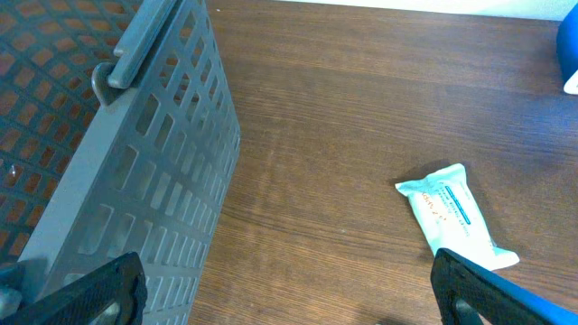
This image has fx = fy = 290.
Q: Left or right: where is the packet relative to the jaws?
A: right
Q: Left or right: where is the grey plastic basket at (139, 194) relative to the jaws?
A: left
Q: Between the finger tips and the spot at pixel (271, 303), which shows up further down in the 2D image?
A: the spot at pixel (271, 303)
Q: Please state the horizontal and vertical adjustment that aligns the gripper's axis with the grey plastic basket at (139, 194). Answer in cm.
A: left: 9.8 / down: 3.0
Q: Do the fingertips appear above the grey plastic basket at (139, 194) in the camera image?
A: no
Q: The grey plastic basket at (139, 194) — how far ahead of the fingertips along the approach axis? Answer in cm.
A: 9.1
